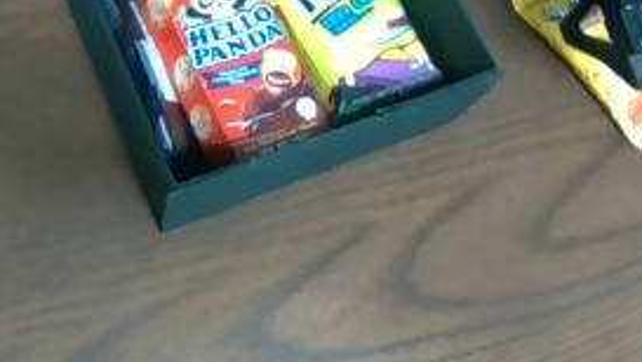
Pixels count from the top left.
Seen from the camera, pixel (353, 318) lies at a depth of 17.8 inches.
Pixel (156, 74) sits 17.1 inches from the camera.
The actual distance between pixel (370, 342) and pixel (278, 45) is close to 7.1 inches.
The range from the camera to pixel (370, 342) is 17.8 inches.
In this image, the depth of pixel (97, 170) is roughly 17.5 inches.
